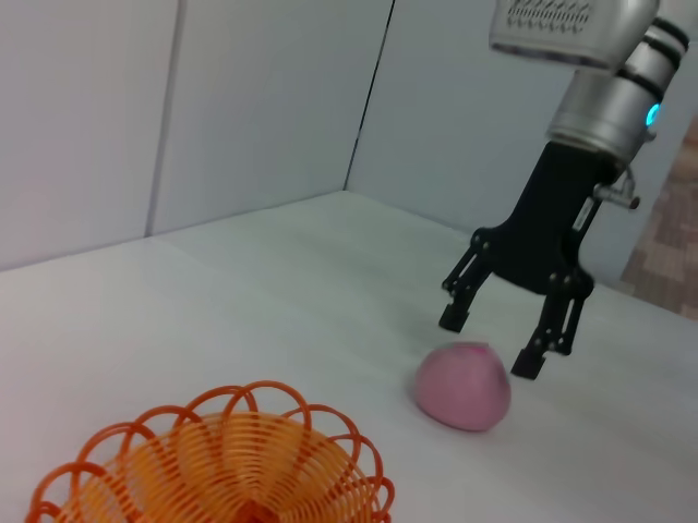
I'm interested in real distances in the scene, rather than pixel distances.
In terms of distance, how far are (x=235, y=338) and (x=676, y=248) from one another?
322.0 cm

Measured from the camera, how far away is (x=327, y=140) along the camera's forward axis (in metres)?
0.837

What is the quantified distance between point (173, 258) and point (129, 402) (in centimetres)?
21.7

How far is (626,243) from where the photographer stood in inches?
32.22

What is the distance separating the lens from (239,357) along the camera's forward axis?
0.455m

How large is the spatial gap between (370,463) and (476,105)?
586 millimetres

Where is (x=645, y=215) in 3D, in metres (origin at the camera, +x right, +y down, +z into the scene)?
(0.363, -0.060, 0.803)

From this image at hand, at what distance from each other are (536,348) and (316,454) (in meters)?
0.174

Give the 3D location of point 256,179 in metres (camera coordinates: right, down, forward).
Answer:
(-0.093, -0.094, 0.729)

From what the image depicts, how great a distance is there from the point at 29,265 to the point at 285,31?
0.336 meters

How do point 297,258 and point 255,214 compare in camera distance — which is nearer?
point 297,258

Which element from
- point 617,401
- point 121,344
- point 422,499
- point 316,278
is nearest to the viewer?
point 422,499

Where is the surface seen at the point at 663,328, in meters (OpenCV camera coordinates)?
(0.348, 0.069, 0.727)

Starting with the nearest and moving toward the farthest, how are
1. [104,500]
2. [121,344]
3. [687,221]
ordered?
1. [104,500]
2. [121,344]
3. [687,221]

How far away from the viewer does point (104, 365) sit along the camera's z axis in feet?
1.344

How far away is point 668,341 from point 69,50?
61.6cm

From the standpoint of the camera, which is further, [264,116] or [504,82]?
[504,82]

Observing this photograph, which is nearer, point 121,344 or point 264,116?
point 121,344

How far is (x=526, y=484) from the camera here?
40.4cm

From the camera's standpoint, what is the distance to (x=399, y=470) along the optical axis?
15.14 inches

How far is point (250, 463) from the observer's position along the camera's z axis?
336 mm

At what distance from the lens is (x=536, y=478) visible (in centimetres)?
41.1

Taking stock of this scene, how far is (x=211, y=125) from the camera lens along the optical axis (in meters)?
0.622
